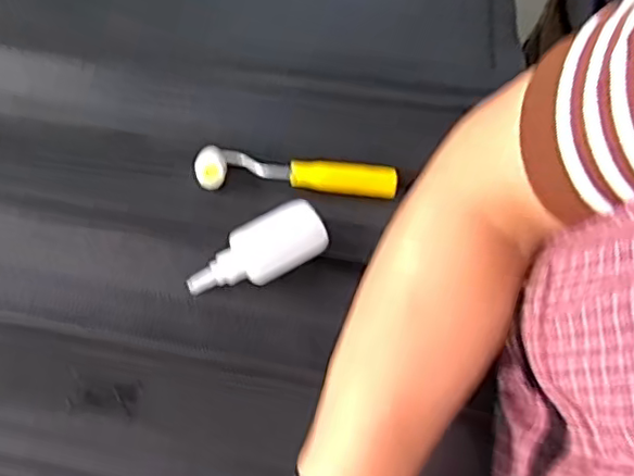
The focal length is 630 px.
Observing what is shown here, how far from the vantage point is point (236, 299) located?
1.673 ft

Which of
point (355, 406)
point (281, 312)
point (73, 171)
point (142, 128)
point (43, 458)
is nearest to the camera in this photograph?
point (355, 406)

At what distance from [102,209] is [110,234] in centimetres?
3.3

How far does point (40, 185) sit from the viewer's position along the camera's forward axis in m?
0.566

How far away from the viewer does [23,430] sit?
1.433 ft

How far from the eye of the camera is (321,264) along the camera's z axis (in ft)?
1.777

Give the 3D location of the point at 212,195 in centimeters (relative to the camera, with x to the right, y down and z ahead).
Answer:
(-9.7, -3.8, 56.3)

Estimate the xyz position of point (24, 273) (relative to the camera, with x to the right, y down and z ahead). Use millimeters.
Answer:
(-253, 30, 508)

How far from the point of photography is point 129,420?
446 millimetres

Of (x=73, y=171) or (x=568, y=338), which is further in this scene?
(x=73, y=171)

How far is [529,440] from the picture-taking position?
1.201 feet

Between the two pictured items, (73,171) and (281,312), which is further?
(73,171)

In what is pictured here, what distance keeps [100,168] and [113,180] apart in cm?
2.2

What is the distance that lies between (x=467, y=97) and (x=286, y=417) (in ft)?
1.245

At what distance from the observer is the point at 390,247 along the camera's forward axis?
15.15 inches

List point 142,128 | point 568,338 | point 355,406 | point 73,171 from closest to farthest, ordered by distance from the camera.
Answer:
point 568,338 < point 355,406 < point 73,171 < point 142,128

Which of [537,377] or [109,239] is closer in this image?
[537,377]

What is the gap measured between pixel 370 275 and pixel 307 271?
0.151m

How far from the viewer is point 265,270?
0.522m

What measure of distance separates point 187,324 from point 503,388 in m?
0.235

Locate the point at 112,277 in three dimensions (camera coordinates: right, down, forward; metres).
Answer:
(-0.175, 0.034, 0.515)

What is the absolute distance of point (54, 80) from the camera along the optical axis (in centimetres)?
65.7

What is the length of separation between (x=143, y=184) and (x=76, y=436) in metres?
0.249
